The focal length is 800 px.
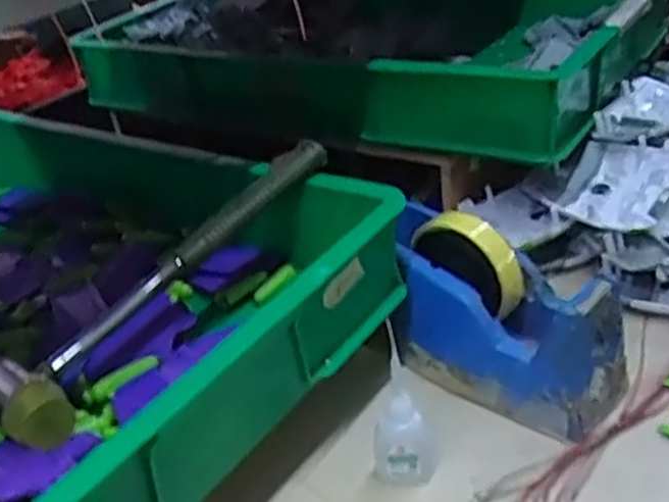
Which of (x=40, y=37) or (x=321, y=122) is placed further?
(x=40, y=37)

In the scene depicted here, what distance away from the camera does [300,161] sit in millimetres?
542

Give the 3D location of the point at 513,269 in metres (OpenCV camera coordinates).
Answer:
(0.116, 0.012, 0.526)

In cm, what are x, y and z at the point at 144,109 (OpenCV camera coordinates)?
(-19.8, -14.7, 83.3)

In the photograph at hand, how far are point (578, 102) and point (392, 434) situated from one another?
1.222 feet

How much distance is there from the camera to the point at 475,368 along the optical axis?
0.539 metres

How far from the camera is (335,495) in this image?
1.608ft

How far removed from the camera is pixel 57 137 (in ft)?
2.304

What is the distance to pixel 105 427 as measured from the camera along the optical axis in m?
0.449

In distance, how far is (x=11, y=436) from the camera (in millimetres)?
425

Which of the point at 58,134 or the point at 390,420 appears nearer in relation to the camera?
the point at 390,420

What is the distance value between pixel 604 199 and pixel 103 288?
0.390 metres

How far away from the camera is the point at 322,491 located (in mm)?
494

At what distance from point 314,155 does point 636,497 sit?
0.291 meters

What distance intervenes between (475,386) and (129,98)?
491mm

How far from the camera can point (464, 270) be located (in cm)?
54.0

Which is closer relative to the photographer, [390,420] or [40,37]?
[390,420]

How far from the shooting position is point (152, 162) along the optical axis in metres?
0.640

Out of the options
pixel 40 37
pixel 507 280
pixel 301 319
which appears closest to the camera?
pixel 301 319

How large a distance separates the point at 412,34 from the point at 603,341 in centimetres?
48.6

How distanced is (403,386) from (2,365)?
0.235 meters

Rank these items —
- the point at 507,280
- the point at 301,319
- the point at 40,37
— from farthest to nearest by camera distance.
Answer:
the point at 40,37, the point at 507,280, the point at 301,319

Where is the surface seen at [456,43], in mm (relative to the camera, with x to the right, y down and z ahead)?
(143, -244, 949)
